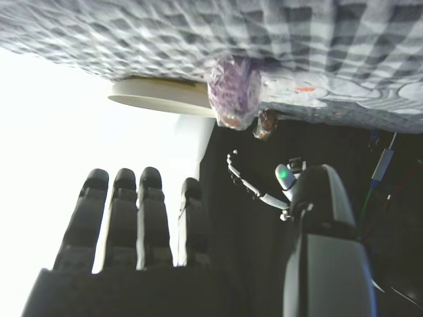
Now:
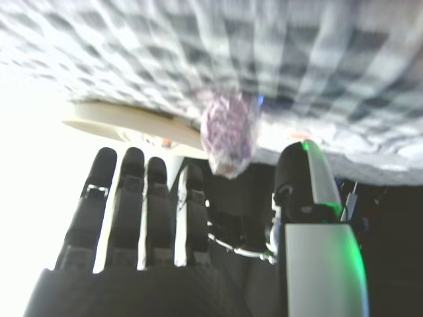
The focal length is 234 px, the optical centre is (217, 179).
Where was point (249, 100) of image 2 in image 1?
[242, 64]
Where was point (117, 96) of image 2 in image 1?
[147, 71]
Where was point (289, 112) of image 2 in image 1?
[282, 69]
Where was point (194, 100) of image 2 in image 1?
[204, 68]
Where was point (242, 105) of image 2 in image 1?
[235, 69]
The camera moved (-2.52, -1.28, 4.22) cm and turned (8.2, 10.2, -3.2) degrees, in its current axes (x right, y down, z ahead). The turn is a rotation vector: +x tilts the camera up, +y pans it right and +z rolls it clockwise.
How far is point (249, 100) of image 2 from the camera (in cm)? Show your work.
Same point in image 1: (242, 64)
Lens distortion: small
Corrected for the turn = (242, 64) rotated by (-8.2, -10.2, 3.2) degrees = (205, 104)
Shift in x = 205 − 249 = -44 px
Pixels from centre = 205 − 217 = -12 px
Depth = (focal length × move right − pixels from centre × move ahead) ÷ shift = (234 × (-2.52) − (-12) × 4.22) ÷ (-44) = (-589.68 − (-50.64)) ÷ (-44) = -539.04 ÷ (-44) = 12.3 cm
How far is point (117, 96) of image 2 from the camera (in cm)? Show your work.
Same point in image 1: (147, 71)
Lens distortion: too large to triangulate
Estimated depth ≈ 19.8 cm
